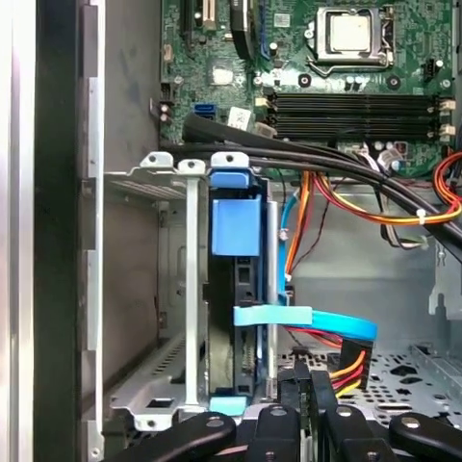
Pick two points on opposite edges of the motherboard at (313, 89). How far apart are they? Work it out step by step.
Physical span ~ 24.2 cm
Endpoints: (161, 89), (452, 89)
Apparent span = 452 - 161 = 291 px
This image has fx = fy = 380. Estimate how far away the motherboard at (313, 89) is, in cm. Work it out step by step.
Depth = focal length * physical span / apparent span = 380 * 24.2 / 291 = 31.6 cm
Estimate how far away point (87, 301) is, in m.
0.17
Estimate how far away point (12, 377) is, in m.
0.34
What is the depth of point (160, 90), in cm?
31.5
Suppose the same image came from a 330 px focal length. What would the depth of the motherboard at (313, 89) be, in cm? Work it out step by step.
Depth = focal length * physical span / apparent span = 330 * 24.2 / 291 = 27.4 cm
